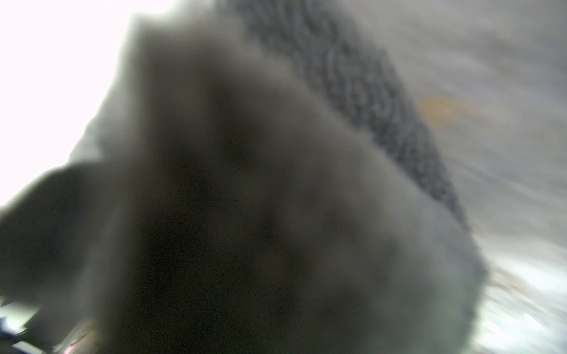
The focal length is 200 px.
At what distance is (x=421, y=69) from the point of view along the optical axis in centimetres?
4.5

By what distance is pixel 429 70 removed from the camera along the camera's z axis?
0.145 feet

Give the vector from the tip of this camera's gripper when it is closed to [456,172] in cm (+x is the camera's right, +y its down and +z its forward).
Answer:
(4.9, -5.1, -4.1)

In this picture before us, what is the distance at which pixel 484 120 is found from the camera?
0.045 m

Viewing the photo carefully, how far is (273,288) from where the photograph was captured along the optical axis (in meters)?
0.048

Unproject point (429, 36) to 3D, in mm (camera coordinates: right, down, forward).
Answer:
(32, -27, 41)

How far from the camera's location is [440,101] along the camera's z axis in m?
0.047

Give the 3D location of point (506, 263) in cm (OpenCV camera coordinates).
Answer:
(7.6, 2.8, 6.6)

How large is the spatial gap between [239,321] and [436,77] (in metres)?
0.064

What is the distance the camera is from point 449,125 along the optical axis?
1.91 inches

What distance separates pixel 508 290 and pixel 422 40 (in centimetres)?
8.7

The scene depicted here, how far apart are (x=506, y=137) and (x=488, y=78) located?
15mm

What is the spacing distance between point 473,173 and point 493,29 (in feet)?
0.103

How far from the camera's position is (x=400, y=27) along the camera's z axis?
0.044 m

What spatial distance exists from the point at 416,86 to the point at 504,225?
4.9 centimetres

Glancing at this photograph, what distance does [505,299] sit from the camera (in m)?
0.072

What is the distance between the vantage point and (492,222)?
0.059 metres

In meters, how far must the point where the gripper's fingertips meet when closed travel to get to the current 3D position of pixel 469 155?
0.086

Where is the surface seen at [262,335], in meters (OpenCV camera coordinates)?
(-0.004, 0.037, 0.049)
